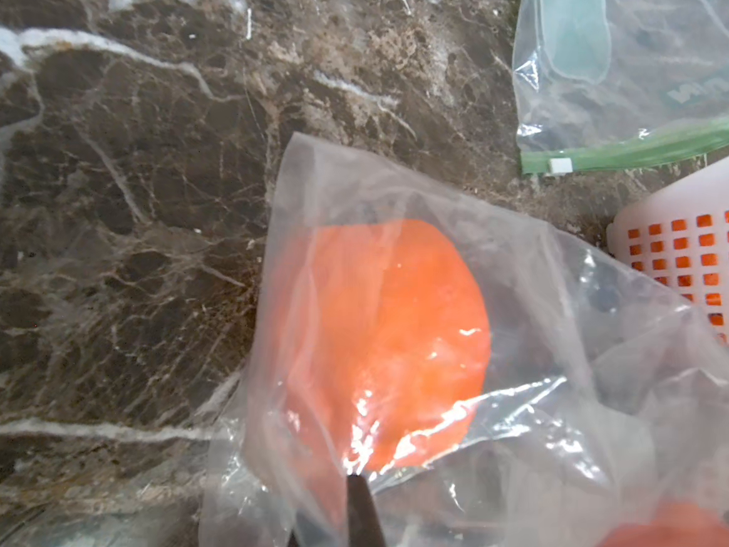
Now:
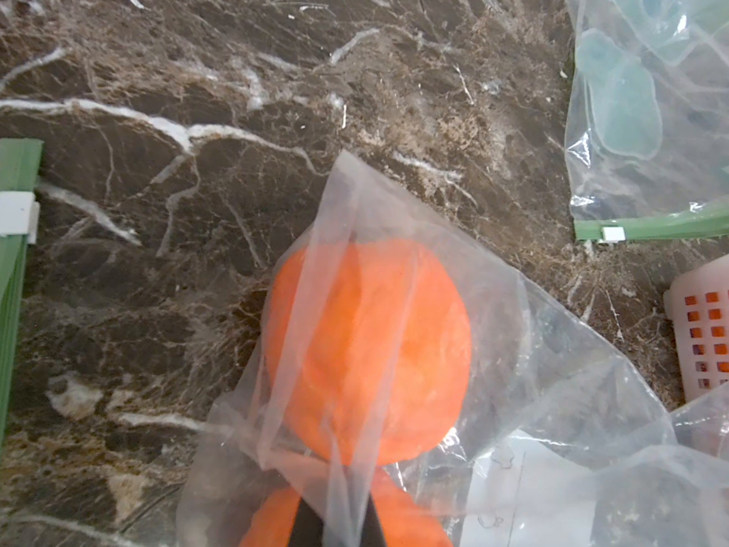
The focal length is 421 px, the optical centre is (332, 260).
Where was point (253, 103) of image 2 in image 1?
[119, 0]
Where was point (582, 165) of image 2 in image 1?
[530, 90]
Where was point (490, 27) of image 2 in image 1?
out of view
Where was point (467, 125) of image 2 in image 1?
[404, 40]
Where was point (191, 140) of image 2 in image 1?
[26, 51]
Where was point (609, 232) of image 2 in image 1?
[556, 164]
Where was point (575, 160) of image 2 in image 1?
[523, 83]
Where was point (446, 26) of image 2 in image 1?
out of view
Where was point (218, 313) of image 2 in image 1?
[85, 285]
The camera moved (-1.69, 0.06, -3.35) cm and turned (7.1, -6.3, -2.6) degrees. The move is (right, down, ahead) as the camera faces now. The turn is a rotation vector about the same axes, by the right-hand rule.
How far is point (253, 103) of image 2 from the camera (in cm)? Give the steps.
In image 1: (119, 0)
Lens distortion: small, but non-square pixels can throw off triangulation
Depth: about 19.6 cm
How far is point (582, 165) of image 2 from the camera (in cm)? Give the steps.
In image 1: (530, 90)
Lens distortion: small, but non-square pixels can throw off triangulation
Depth: about 29.0 cm
